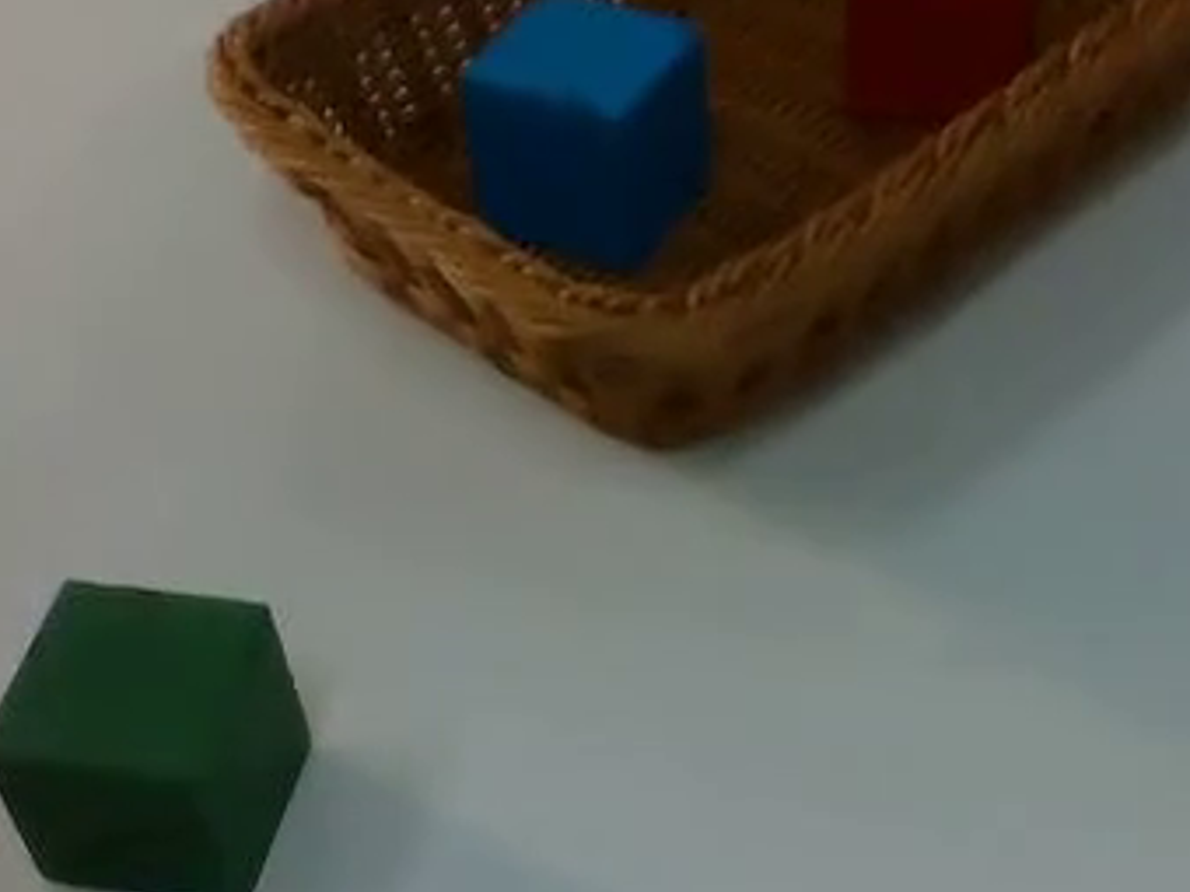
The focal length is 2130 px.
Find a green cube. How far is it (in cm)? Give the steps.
Pixel: (148, 736)
Edges: (127, 889), (164, 594)
Apparent size = √((164 - 127)² + (889 - 594)²) = 297 px
Actual size ≈ 6.6 cm
Distance from the camera = focal length × actual size / apparent size = 2130 × 6.6 / 297 = 47.3 cm
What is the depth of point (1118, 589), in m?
0.52
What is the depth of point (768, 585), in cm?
53.0
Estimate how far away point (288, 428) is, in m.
0.58
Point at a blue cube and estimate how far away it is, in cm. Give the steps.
Pixel: (586, 99)
Edges: (463, 96), (709, 163)
Apparent size = √((709 - 463)² + (163 - 96)²) = 255 px
Actual size ≈ 7.3 cm
Distance from the camera = focal length × actual size / apparent size = 2130 × 7.3 / 255 = 61.0 cm
